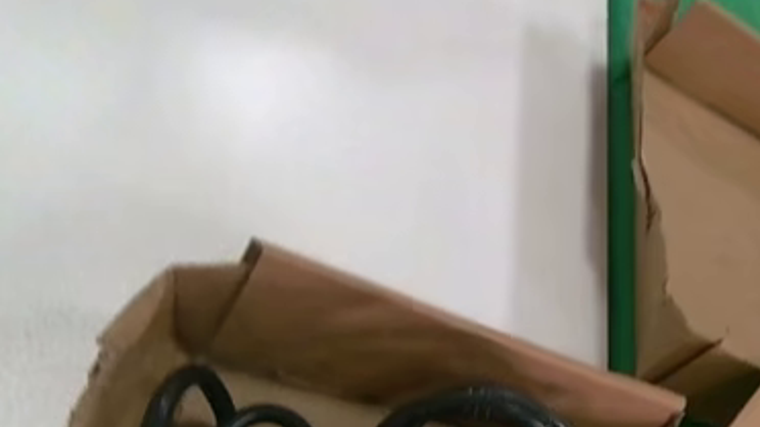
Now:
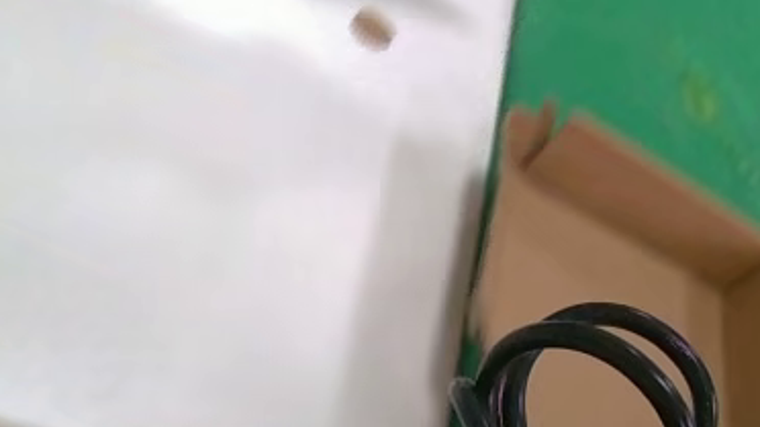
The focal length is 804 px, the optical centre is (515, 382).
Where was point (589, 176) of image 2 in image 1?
[708, 62]
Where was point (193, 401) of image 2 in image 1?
[389, 261]
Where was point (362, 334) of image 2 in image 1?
[523, 206]
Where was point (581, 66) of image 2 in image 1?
out of view
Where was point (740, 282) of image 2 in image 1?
out of view
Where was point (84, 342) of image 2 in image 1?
[289, 203]
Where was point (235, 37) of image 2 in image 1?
out of view
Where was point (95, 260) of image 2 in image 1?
[286, 128]
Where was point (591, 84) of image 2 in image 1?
out of view
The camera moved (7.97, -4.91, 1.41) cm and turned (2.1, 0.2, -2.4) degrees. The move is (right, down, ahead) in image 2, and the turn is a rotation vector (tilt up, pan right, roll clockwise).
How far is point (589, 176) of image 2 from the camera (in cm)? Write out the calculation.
Match in image 1: (708, 62)
Lens distortion: small
Without the rotation = (708, 62) rotated by (-2.1, -0.2, 2.4) degrees = (715, 104)
Shift in x = 715 − 589 = 126 px
Pixels from centre = 715 − 515 = 200 px
Depth = (focal length × move right − pixels from centre × move ahead) ÷ shift = (804 × 7.97 − 200 × 1.41) ÷ 126 = (6407.88 − 282) ÷ 126 = 6125.88 ÷ 126 = 48.6 cm
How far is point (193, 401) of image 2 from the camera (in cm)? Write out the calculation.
Match in image 1: (389, 261)
Lens distortion: small
Without the rotation = (389, 261) rotated by (-2.1, -0.2, 2.4) degrees = (391, 286)
Shift in x = 391 − 193 = 198 px
Pixels from centre = 391 − 515 = -124 px
Depth = (focal length × move right − pixels from centre × move ahead) ÷ shift = (804 × 7.97 − (-124) × 1.41) ÷ 198 = (6407.88 − (-174.84)) ÷ 198 = 6582.72 ÷ 198 = 33.2 cm
